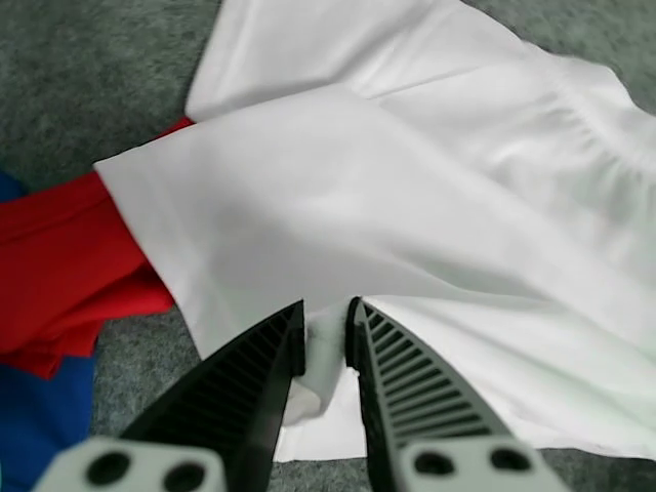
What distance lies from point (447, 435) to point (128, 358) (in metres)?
0.174

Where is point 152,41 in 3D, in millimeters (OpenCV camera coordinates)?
(-76, -91, 213)

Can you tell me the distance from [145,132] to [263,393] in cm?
16.4

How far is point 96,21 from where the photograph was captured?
0.212m

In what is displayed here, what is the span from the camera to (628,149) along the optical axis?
23.3 centimetres

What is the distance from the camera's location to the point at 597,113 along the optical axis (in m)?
0.235

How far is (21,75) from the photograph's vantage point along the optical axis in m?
0.210

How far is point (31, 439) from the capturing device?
0.650ft

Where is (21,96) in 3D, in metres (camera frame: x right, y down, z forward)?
(-0.134, -0.065, 0.210)

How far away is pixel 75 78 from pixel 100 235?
0.077 meters

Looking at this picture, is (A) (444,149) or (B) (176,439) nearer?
(B) (176,439)

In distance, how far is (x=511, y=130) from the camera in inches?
9.14

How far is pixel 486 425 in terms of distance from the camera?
72 millimetres

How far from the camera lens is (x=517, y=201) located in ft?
0.654

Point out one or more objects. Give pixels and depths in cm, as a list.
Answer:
- red shirt [62,268]: 18.4 cm
- white shirt [410,204]: 19.3 cm

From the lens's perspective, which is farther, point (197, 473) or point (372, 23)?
point (372, 23)

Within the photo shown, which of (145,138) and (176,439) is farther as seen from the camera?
(145,138)

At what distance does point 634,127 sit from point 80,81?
26.7 centimetres
